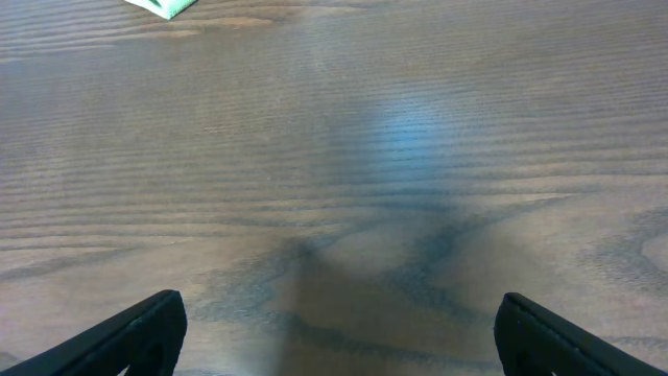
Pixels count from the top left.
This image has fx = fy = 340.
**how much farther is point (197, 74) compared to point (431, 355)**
9.7 cm

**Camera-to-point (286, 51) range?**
25.9 cm

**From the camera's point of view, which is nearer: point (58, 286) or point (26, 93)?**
Point (58, 286)

